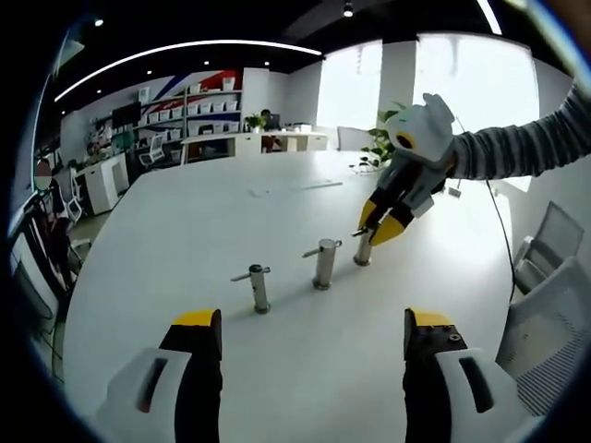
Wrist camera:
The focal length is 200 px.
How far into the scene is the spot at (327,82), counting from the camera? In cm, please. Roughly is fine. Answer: 352
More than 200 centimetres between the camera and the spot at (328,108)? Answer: yes
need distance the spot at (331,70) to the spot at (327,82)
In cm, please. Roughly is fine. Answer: 32
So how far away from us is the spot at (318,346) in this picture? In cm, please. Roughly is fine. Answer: 17
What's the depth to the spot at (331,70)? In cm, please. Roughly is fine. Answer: 331
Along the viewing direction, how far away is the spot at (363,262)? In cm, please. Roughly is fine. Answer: 28
